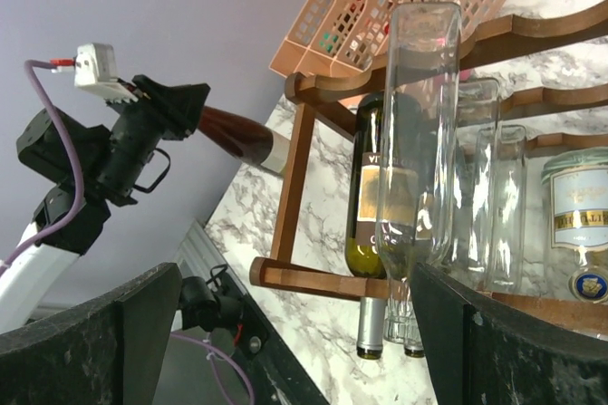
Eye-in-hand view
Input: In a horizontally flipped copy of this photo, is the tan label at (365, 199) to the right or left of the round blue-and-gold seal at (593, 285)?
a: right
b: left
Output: a
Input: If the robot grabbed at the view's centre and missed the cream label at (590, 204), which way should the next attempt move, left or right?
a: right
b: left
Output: a
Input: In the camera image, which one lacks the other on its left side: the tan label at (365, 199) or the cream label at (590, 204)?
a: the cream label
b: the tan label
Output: b
